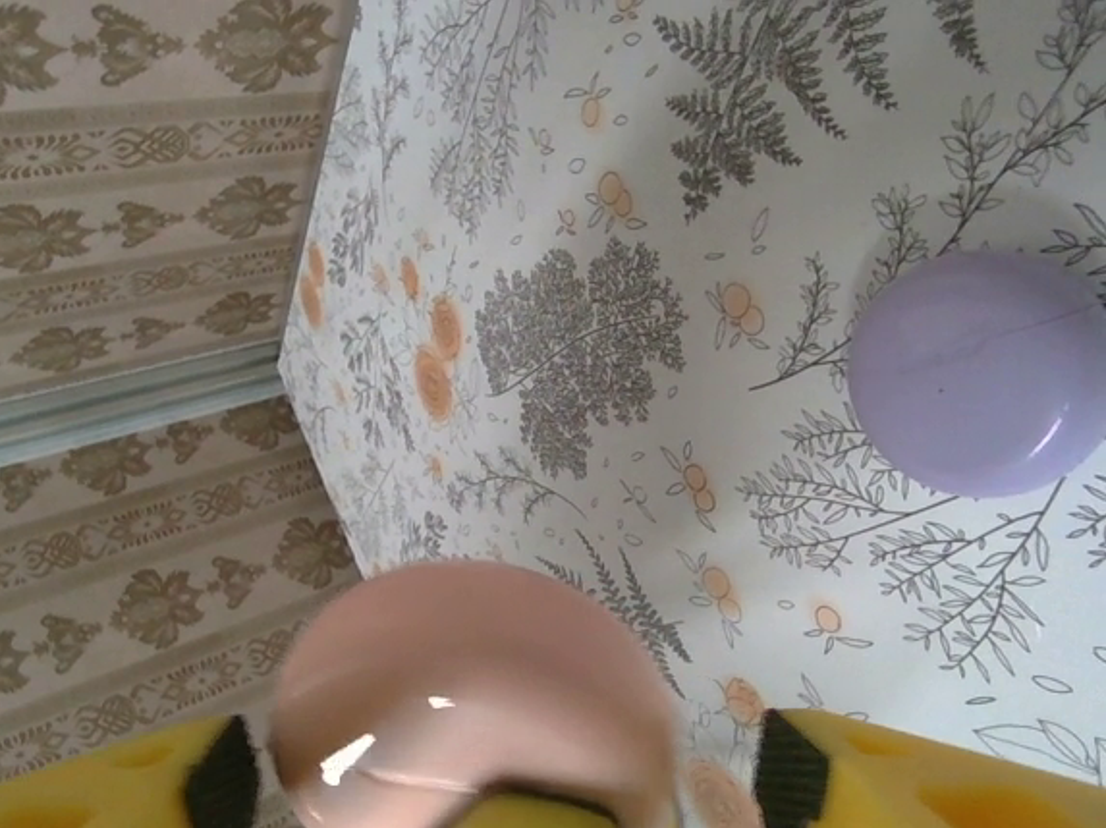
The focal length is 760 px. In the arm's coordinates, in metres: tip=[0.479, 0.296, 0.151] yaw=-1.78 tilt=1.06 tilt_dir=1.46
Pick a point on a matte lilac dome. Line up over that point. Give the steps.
Matte lilac dome: pixel (981, 354)
Going straight down, the gripper lands at: (509, 747)
Gap right in the image ≈ -0.013 m, after correcting for the viewing angle (in raw pixels, the point is right of the landing spot)
Gap up in the image ≈ 0.024 m
Image right, in the arm's axes = (cos(yaw), sin(yaw)) = (cos(-1.78), sin(-1.78)) = (-0.208, -0.978)
Image up, in the arm's axes = (-sin(yaw), cos(yaw)) = (0.978, -0.208)
Move = gap right × image right + gap up × image up = -0.013 × (-0.208, -0.978) + 0.024 × (0.978, -0.208) = (0.026, 0.008) m
Goal = tip + move = (0.479, 0.296) + (0.026, 0.008) = (0.505, 0.304) m
Distance to move = √(0.026² + 0.008²) = 0.027 m
Lined up already (within 0.02 m)? 0.027 ≥ 0.02, so no
